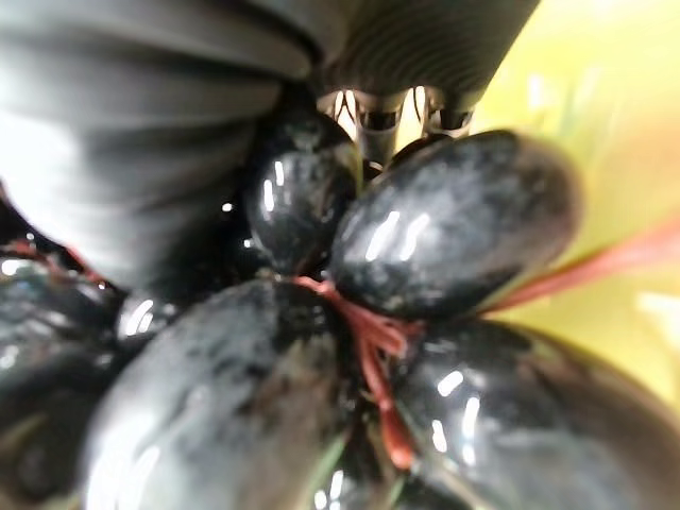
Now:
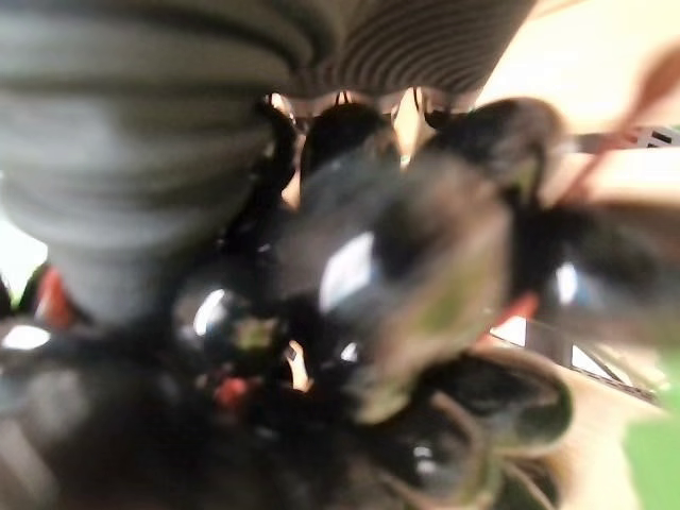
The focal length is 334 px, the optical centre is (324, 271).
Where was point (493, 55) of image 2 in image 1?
on the gripper
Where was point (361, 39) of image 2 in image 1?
on the gripper
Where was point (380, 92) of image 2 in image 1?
on the gripper
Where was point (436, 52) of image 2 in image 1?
on the gripper
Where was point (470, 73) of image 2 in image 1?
on the gripper
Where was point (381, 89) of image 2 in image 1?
on the gripper
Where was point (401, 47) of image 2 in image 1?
on the gripper
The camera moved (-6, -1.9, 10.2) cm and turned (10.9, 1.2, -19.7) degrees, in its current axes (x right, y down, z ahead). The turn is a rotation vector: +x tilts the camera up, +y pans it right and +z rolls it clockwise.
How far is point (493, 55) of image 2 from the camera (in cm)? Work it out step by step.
Same point in image 1: it moves with the camera, so can't triangulate
Estimated depth ≈ 7.1 cm
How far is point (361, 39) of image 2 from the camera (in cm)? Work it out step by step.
Same point in image 1: it moves with the camera, so can't triangulate
Estimated depth ≈ 6.1 cm
